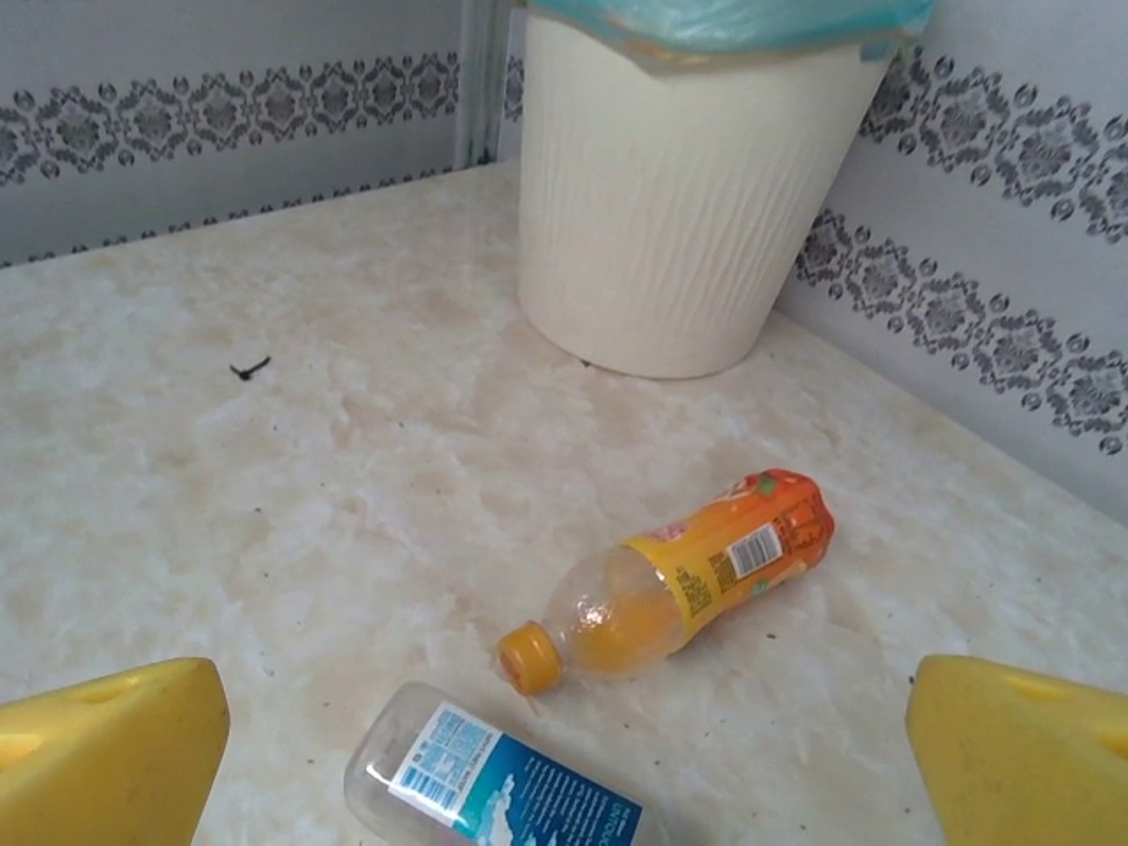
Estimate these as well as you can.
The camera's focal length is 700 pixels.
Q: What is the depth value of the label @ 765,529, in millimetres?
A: 375
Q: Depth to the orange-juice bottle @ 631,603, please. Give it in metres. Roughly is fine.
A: 0.34
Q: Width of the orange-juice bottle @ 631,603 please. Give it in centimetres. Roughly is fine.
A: 6
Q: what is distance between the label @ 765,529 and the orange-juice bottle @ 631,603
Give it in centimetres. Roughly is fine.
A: 9
